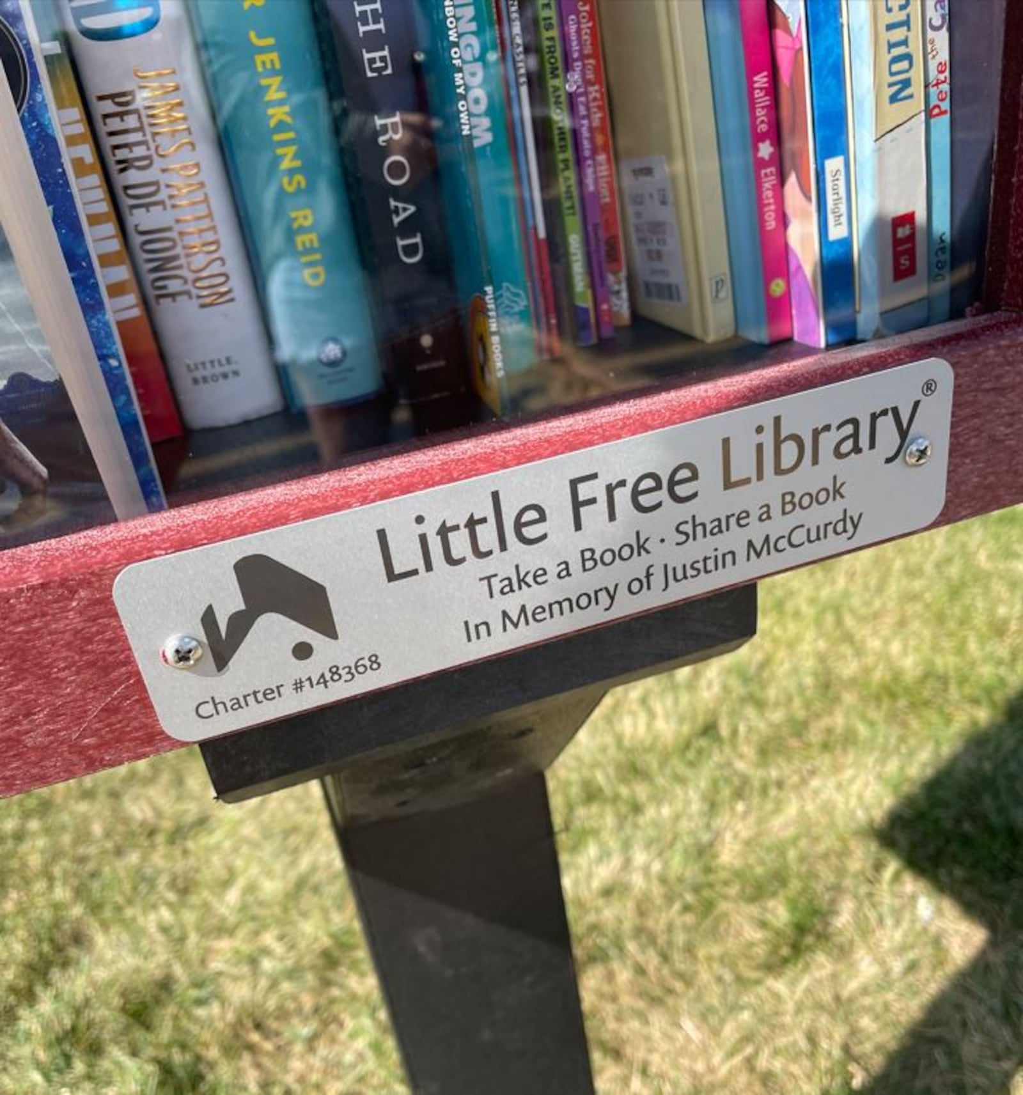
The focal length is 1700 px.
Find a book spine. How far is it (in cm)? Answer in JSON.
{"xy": [107, 241], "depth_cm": 50.0}
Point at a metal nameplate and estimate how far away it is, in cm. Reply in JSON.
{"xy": [534, 550], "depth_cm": 46.8}
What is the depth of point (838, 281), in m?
0.53
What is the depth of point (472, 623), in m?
0.47
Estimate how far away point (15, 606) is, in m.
0.43
